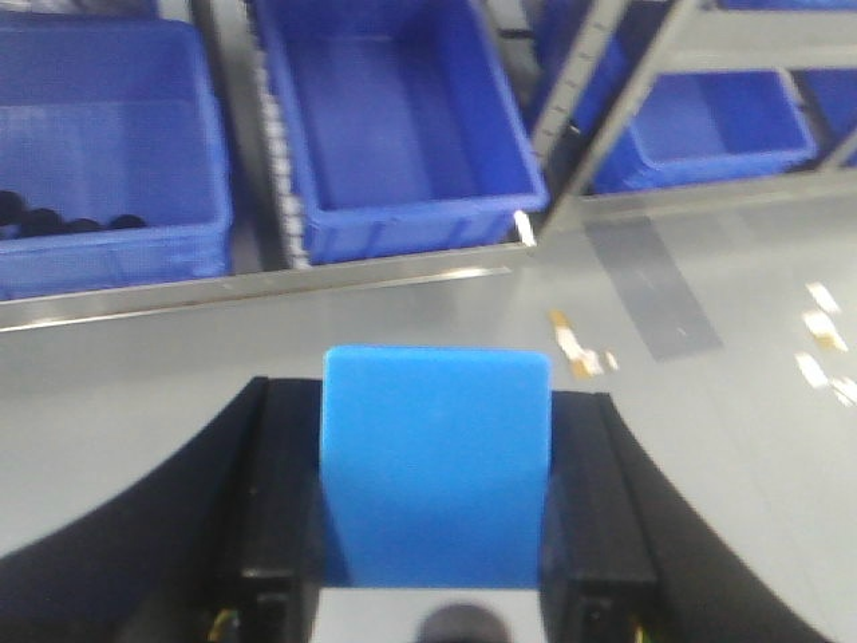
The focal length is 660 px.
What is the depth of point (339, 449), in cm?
9.8
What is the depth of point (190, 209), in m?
1.024
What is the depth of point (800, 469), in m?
1.203
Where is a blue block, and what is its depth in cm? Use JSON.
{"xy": [435, 434], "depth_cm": 10.0}
